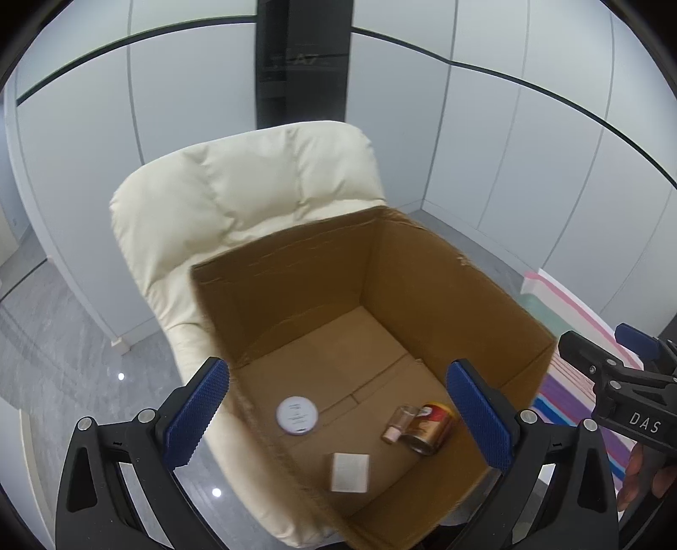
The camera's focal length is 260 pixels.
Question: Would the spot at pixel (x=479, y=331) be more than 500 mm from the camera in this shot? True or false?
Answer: False

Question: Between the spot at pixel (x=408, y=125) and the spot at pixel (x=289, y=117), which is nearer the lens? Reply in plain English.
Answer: Depth-wise, of the spot at pixel (x=289, y=117) and the spot at pixel (x=408, y=125), the nearer is the spot at pixel (x=289, y=117).

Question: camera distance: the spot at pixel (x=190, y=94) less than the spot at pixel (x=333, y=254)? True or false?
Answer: False

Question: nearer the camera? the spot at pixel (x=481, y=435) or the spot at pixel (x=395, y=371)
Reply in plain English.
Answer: Of the spot at pixel (x=481, y=435) and the spot at pixel (x=395, y=371), the shallower in depth is the spot at pixel (x=481, y=435).

